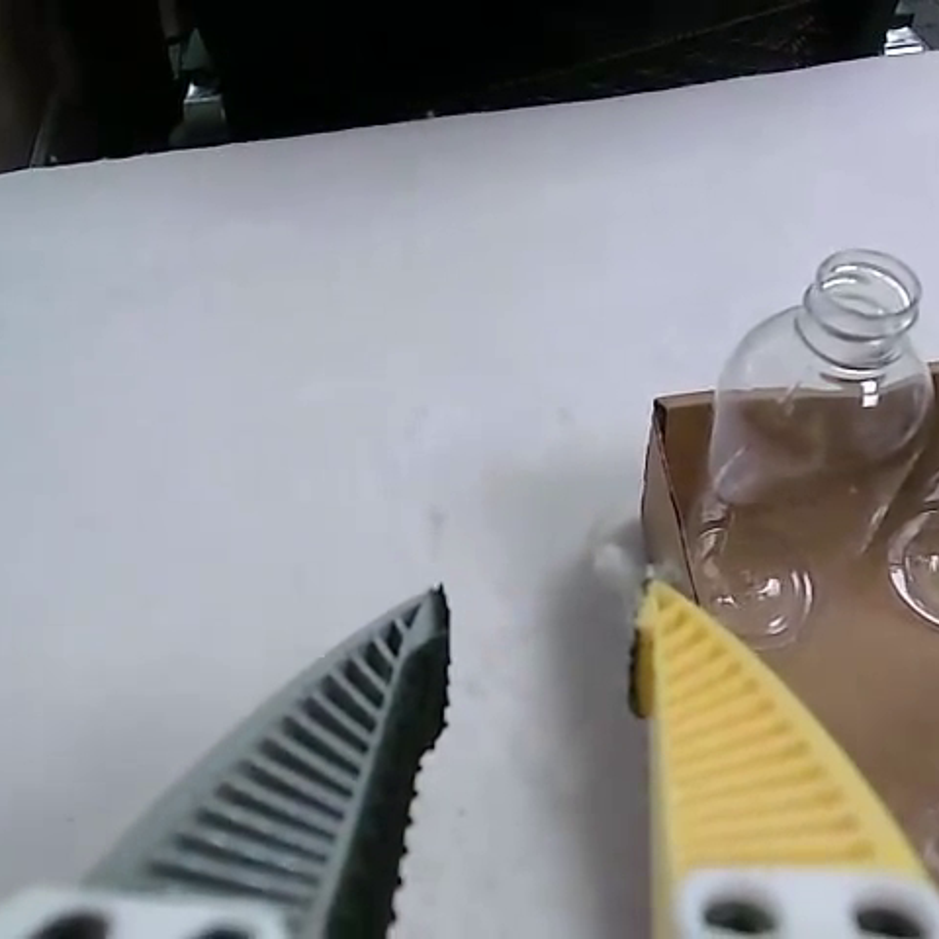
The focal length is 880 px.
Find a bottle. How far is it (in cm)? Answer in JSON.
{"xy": [822, 402], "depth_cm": 17.1}
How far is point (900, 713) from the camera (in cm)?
22.5
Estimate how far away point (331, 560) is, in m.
0.264
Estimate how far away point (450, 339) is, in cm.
32.2
